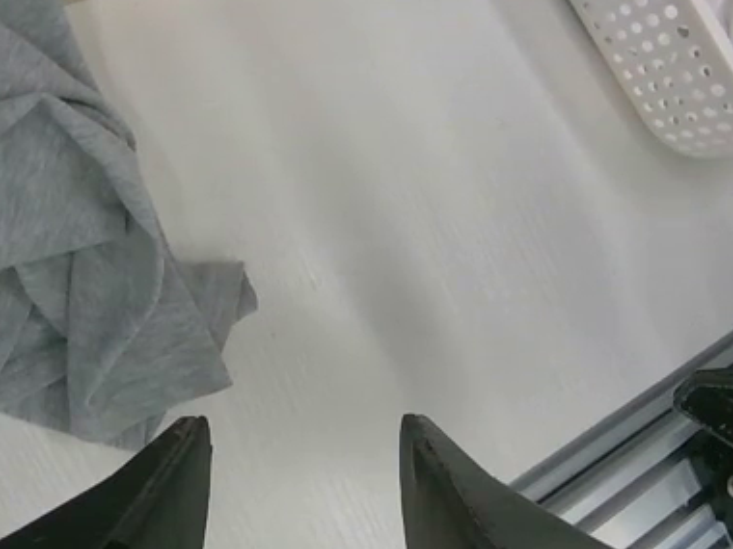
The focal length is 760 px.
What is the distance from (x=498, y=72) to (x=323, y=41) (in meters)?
0.10

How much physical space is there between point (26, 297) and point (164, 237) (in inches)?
2.42

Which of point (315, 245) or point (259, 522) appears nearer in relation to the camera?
point (259, 522)

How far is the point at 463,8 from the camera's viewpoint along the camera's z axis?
1.417 ft

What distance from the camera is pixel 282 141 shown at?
0.37 m

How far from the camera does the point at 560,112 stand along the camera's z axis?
450mm

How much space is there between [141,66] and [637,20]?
260mm

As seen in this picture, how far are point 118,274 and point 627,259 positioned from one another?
0.30 meters

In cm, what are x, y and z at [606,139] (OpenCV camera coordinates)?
(14.0, -7.8, 46.2)

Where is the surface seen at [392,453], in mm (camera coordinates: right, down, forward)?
(13, 89, 370)

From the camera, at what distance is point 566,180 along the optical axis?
0.45 m

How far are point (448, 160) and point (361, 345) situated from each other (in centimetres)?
11.2

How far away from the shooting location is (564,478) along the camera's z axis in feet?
1.36

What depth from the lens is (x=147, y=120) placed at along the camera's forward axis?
13.50 inches

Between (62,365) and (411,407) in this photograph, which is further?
(411,407)

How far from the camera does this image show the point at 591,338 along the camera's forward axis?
1.430 feet

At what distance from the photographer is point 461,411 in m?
0.39

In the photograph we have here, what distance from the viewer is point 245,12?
1.226ft

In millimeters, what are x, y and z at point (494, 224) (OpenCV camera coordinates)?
(68, -26, 418)

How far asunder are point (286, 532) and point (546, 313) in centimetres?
18.8

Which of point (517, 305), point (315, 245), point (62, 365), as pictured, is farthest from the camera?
point (517, 305)

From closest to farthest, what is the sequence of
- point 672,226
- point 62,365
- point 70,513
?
point 70,513 < point 62,365 < point 672,226

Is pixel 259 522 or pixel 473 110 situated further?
pixel 473 110
